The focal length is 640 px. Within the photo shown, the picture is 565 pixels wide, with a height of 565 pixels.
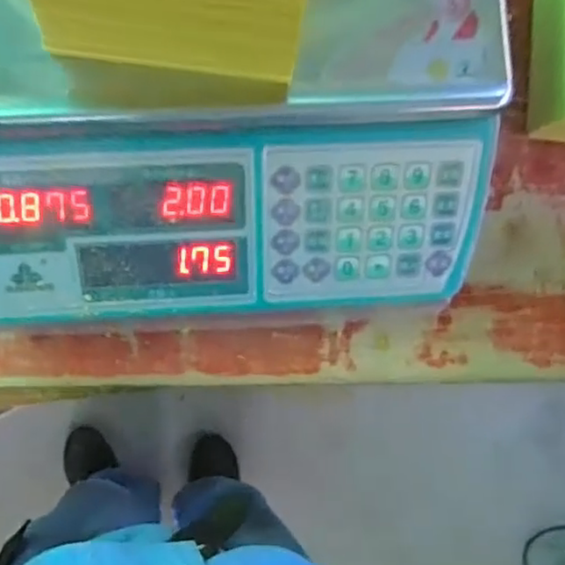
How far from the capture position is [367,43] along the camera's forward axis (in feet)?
1.105

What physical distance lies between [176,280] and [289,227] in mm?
69

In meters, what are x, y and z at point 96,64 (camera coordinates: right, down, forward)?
(-0.091, -0.102, 0.326)

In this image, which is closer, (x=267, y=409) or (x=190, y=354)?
(x=190, y=354)

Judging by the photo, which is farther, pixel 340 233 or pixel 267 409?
pixel 267 409

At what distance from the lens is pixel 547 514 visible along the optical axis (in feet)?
4.045

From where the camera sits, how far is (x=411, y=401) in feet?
4.326

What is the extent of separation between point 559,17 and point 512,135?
0.071 metres

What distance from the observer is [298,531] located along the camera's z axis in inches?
49.60

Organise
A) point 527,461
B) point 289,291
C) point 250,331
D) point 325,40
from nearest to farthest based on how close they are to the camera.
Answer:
point 325,40, point 289,291, point 250,331, point 527,461

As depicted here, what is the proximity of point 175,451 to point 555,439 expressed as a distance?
0.738 meters

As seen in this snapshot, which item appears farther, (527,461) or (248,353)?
(527,461)

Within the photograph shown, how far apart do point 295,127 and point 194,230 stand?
7.5 centimetres

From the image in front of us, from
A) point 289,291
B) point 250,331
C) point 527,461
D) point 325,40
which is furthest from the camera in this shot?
point 527,461

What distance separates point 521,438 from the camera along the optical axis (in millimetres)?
1261

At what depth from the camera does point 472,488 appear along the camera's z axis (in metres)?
1.285

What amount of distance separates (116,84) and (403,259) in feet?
0.589

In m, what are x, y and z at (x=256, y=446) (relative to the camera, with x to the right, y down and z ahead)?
(-0.052, 0.332, 1.245)

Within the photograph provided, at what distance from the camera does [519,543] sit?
4.106 feet

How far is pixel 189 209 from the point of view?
1.154ft

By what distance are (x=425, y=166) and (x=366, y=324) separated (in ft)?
0.353

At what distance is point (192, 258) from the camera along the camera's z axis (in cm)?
36.3

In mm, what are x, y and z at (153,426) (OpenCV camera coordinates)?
(-247, 281, 1188)
